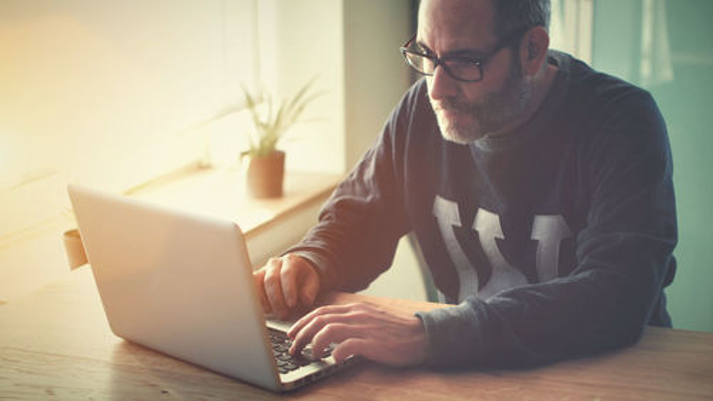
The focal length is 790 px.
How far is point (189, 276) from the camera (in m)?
1.064
